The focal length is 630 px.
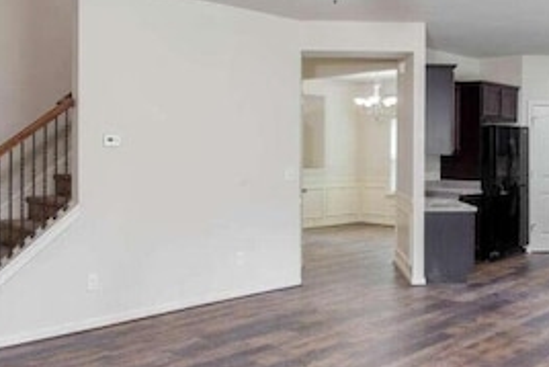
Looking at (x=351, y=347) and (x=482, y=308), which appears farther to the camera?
(x=482, y=308)

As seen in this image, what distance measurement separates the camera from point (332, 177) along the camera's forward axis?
11.1 metres

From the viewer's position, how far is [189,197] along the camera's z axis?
549 centimetres

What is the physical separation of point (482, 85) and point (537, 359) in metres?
4.23

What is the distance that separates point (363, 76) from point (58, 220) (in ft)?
22.1

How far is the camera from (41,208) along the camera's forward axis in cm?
540

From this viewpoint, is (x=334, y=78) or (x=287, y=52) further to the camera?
(x=334, y=78)

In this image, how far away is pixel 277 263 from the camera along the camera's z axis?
6.13 m

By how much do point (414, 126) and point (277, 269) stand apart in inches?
76.8

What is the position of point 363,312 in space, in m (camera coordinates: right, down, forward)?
(0.75, 1.06, 5.19)

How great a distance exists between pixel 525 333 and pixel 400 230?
266cm

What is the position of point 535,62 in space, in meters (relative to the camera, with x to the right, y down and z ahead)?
(3.48, -1.61, 8.05)

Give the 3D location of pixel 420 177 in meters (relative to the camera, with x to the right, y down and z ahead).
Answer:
(1.48, -0.06, 6.23)

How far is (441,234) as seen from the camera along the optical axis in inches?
247

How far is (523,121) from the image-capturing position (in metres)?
8.07

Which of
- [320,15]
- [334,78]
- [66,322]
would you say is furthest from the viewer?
[334,78]

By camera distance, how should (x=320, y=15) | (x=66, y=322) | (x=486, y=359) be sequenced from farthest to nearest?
(x=320, y=15) > (x=66, y=322) > (x=486, y=359)

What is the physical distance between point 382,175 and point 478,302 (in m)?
5.88

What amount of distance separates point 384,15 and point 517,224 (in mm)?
3602

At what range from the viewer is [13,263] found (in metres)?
4.60

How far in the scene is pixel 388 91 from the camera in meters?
10.5

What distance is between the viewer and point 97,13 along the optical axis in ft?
16.1

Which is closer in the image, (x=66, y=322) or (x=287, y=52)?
(x=66, y=322)
